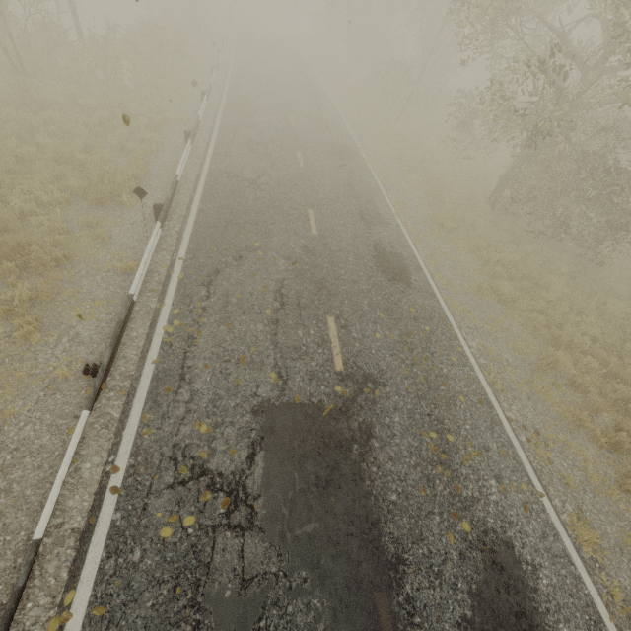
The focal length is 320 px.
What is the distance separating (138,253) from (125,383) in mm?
3728

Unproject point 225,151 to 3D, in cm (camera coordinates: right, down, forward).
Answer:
(-361, -656, 1261)

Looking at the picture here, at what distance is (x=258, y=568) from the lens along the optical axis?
412 cm

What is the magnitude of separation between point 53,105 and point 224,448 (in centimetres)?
1498

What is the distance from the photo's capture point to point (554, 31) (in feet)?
39.0

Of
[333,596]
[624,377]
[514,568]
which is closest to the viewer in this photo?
[333,596]

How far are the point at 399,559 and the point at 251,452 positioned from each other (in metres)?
2.65

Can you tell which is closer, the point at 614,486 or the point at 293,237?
the point at 614,486

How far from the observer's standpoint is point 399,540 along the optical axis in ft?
15.4

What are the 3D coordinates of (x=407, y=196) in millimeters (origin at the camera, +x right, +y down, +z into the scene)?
(4209, -5425, 14406)

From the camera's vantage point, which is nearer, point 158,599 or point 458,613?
point 158,599

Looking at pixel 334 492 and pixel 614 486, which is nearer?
pixel 334 492

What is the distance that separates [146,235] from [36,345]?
3.85 m

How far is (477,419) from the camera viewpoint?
664 centimetres

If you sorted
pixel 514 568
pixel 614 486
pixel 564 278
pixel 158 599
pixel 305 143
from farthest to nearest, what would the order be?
pixel 305 143
pixel 564 278
pixel 614 486
pixel 514 568
pixel 158 599

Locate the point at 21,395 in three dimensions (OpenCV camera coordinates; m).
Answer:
(-4.74, 1.29, 5.08)

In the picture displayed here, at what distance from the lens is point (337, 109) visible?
2122 centimetres

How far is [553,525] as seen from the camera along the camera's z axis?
218 inches

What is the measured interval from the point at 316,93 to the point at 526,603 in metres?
27.4

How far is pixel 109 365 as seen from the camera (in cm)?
571

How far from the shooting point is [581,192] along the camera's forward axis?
12.2m
